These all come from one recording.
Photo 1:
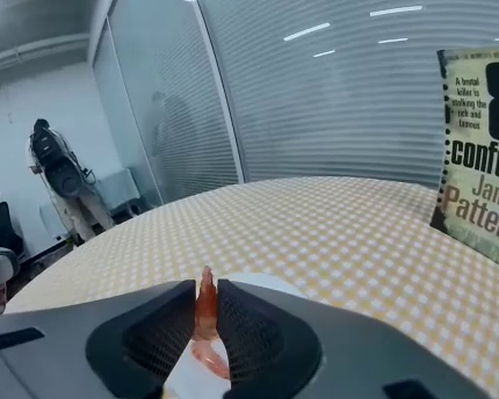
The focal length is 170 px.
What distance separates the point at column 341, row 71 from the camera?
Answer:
0.432 m.
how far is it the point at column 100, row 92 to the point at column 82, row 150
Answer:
0.842 m.
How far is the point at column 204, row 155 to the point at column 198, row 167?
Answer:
0.125 m.
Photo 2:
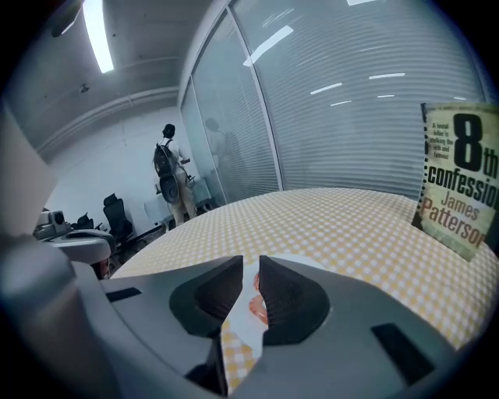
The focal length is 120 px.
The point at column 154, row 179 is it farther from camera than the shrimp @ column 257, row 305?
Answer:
Yes.
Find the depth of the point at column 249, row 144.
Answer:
0.881 m.
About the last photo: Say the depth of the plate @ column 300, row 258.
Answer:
0.182 m.
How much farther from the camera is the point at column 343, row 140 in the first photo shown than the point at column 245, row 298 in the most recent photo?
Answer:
0.387 m.
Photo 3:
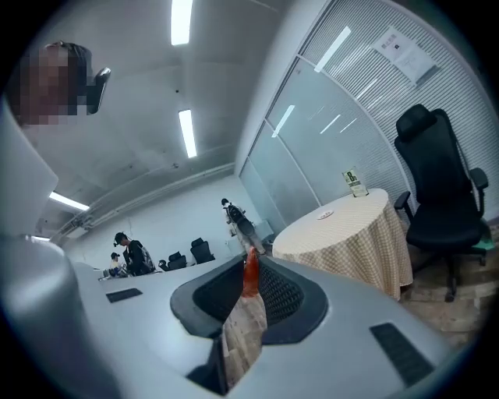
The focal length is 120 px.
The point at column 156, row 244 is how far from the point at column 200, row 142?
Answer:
3.209 m.
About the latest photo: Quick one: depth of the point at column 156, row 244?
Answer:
2.713 m.
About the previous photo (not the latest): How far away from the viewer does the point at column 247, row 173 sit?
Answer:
1.062 m.
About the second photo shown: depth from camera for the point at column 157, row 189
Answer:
2.098 m.
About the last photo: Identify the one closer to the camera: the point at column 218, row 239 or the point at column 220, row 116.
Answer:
The point at column 220, row 116.
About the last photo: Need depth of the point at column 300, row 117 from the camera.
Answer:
1.270 m.
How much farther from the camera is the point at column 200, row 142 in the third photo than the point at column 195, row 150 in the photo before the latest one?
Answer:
1.094 m.
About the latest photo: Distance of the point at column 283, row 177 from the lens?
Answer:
2.021 m.
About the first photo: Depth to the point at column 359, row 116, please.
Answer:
0.468 m.
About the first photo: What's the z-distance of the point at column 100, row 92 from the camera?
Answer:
1.545 m.
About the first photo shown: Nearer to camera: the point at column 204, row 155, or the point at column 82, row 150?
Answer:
The point at column 204, row 155.
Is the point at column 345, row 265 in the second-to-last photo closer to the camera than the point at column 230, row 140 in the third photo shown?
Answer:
Yes.
